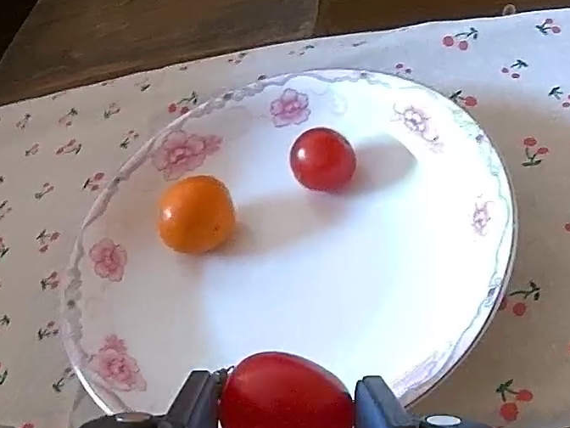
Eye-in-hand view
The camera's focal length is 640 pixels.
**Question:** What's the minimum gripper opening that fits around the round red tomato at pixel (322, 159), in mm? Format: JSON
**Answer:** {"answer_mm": 29}

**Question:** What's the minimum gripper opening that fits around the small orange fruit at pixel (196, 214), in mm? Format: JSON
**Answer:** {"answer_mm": 35}

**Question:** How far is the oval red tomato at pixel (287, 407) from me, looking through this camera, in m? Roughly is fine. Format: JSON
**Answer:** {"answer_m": 0.13}

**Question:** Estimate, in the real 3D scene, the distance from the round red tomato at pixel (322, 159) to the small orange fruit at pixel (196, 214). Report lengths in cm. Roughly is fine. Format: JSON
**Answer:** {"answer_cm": 6}

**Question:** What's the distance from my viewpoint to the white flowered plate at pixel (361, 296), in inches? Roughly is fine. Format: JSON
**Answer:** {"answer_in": 10}

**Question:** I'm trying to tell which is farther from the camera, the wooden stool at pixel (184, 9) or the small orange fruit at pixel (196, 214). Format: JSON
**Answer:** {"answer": "wooden stool"}

